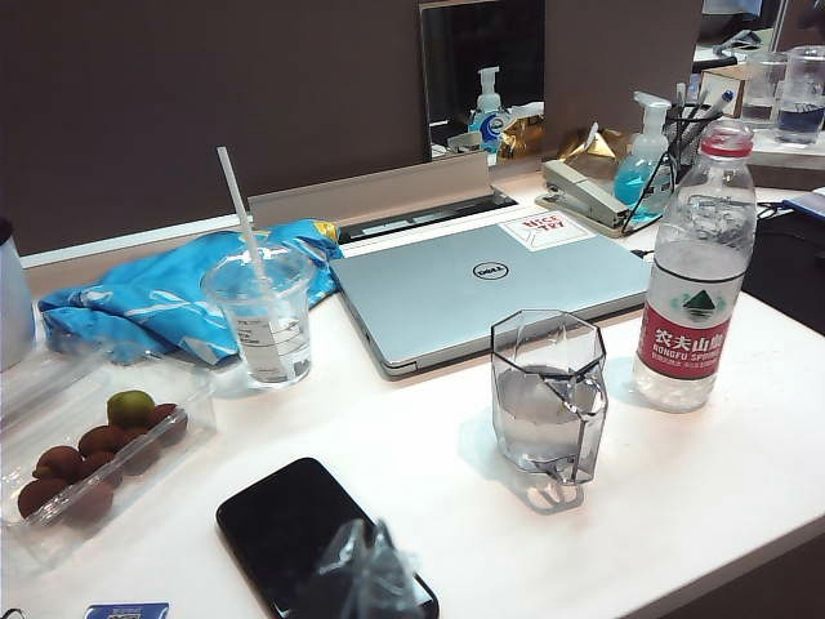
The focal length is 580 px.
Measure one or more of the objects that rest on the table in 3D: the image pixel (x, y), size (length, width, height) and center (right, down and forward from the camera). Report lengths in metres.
clear drinking glass: [549, 397]; [0.093, 0.077, 0.102]; [0.094, 0.069, 0.423] m

